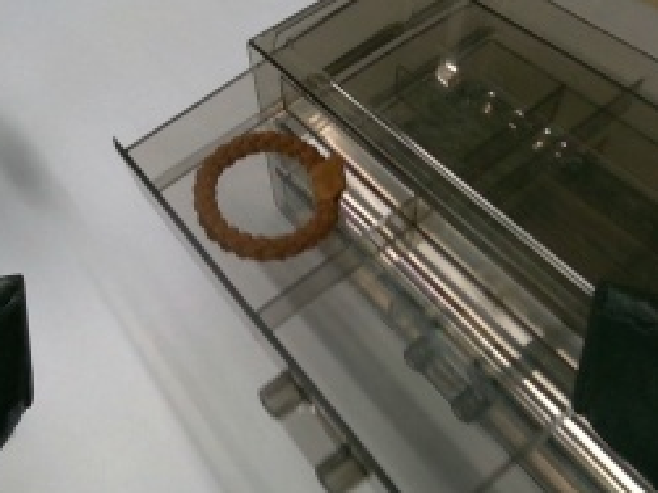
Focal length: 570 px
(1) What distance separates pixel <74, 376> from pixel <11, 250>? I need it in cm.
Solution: 8.7
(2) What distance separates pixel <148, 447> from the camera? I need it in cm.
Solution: 23.0
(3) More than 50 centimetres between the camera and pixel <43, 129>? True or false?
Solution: false
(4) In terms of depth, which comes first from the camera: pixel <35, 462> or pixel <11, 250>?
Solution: pixel <35, 462>
